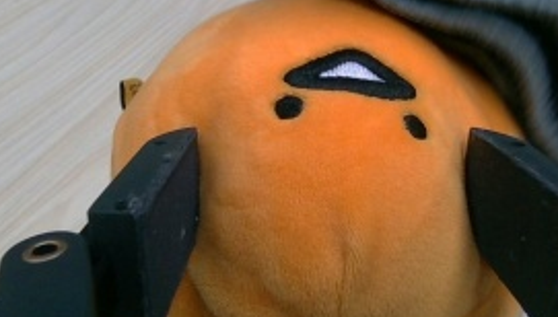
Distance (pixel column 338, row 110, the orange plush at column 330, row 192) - 23 mm
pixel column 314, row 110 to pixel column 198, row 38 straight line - 35 mm
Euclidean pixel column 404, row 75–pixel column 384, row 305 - 47 mm
